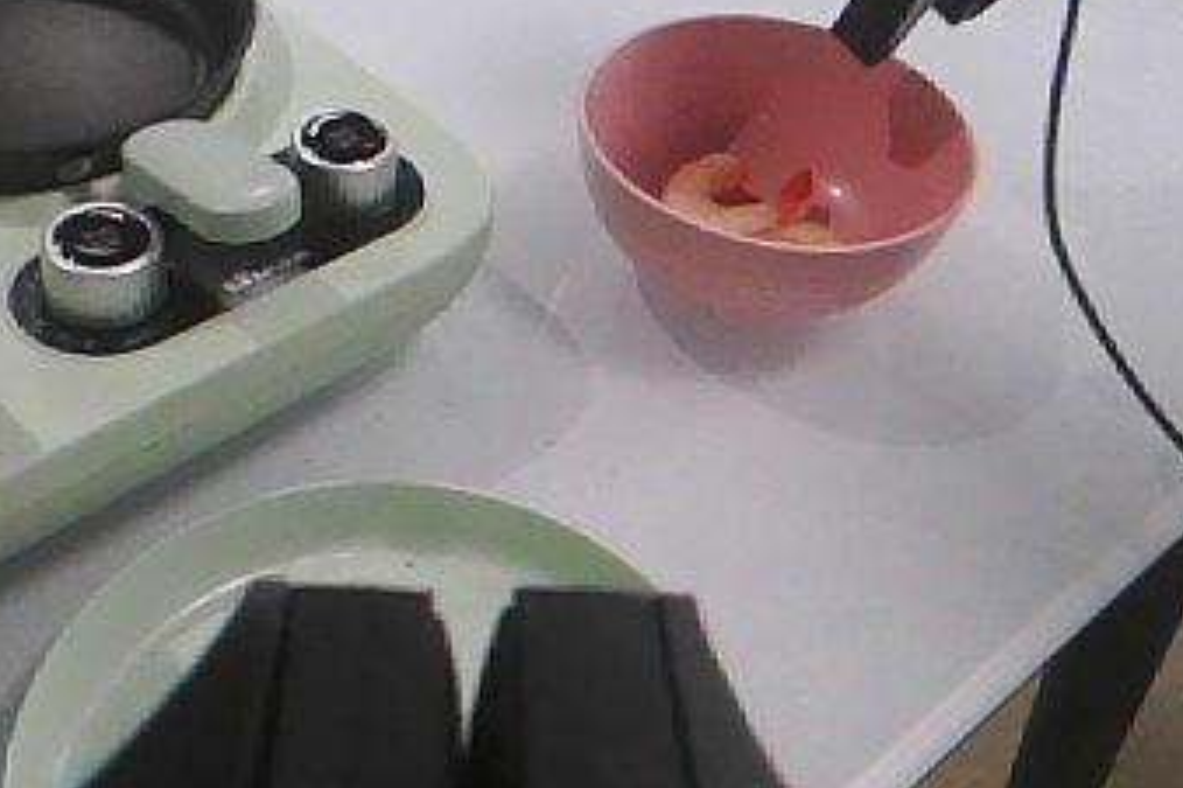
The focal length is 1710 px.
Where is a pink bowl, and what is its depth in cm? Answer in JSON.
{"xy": [771, 92], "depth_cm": 63.1}
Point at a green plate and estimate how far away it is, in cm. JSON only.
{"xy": [467, 548], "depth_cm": 49.0}
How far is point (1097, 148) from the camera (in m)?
0.689
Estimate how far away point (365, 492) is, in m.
0.487
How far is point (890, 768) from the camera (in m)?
0.461
